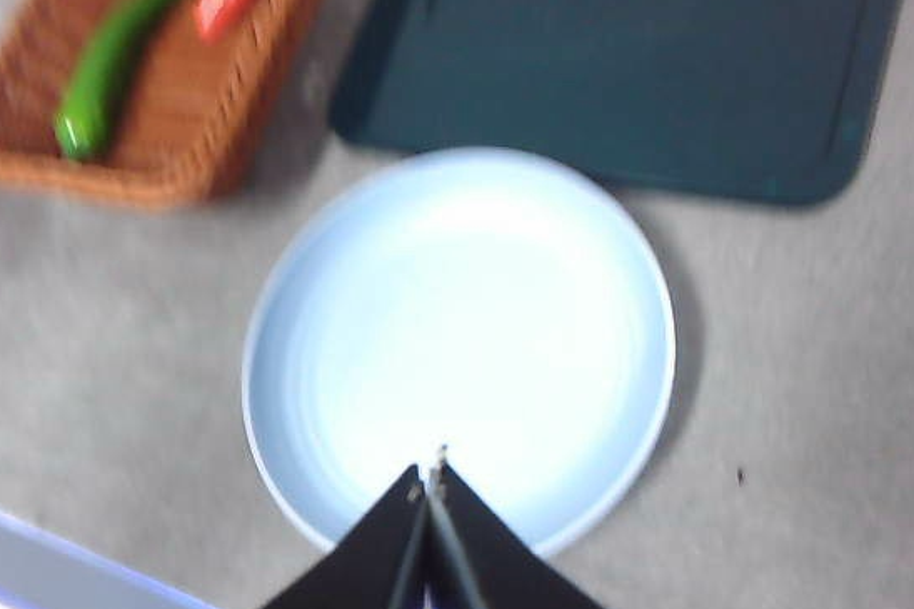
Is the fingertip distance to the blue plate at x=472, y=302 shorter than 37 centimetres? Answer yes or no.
Yes
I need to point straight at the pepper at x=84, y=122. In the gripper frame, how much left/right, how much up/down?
Left: 19.7 centimetres, up: 3.1 centimetres
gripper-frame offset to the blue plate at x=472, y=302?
Right: 2.1 centimetres, down: 4.3 centimetres, forward: 23.9 centimetres
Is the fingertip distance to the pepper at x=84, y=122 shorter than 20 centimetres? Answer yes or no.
No
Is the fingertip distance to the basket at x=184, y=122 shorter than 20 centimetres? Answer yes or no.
No
